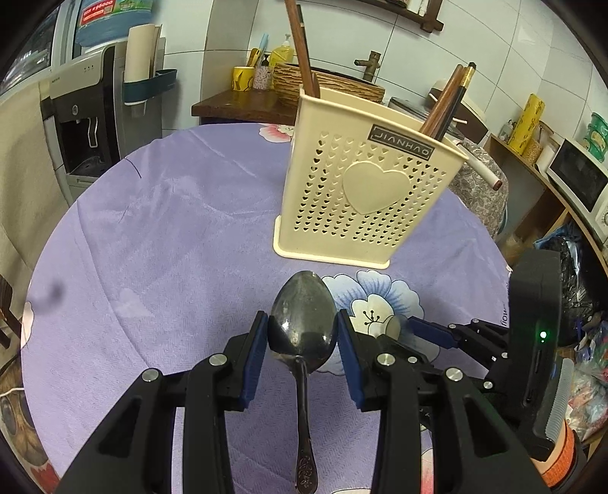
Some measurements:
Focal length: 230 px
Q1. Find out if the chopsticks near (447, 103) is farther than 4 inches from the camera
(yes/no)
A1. yes

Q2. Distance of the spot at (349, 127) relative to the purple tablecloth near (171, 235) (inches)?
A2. about 8 inches

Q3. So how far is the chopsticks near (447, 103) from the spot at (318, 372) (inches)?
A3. about 11 inches

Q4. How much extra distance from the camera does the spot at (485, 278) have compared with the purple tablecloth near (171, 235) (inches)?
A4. about 3 inches

